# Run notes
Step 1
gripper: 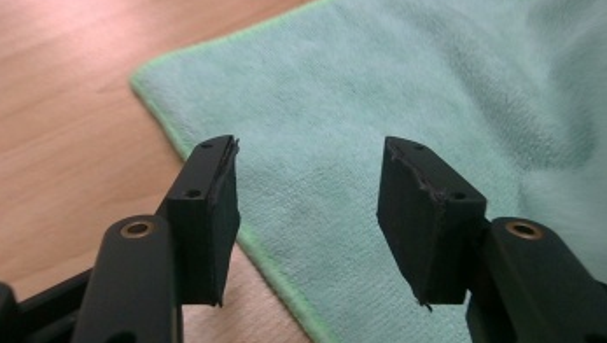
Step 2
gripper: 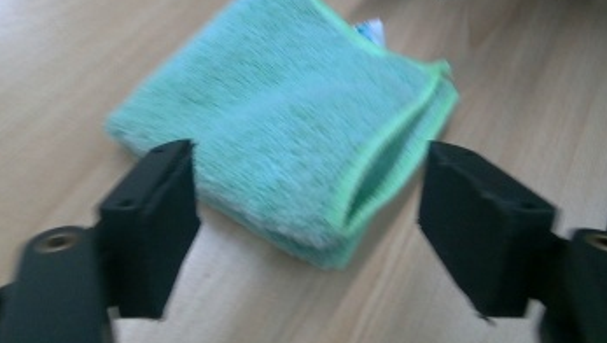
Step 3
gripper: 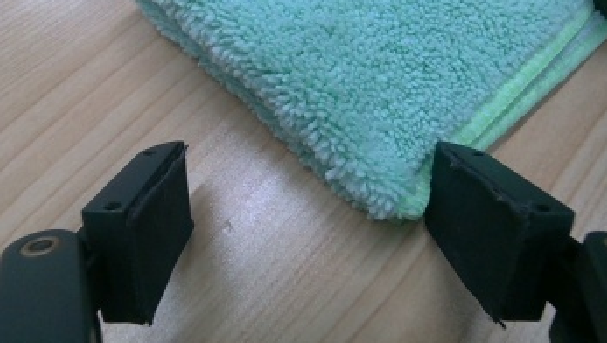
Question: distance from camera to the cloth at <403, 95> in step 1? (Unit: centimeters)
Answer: About 19.2 cm

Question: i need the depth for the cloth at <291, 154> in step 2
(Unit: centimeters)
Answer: About 17.8 cm

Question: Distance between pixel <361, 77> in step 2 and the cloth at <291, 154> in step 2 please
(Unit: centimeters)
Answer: About 6.0 cm

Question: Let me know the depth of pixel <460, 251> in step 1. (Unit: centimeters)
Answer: About 7.9 cm

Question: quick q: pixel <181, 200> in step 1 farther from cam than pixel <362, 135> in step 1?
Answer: No

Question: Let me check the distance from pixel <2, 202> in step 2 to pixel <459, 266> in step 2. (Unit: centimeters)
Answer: About 19.0 cm

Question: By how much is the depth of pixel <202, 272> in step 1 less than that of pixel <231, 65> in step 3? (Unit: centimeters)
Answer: 2.6 cm

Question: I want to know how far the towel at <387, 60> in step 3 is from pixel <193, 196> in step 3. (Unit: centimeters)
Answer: About 6.5 cm

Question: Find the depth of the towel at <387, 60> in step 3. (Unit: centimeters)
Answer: About 9.8 cm

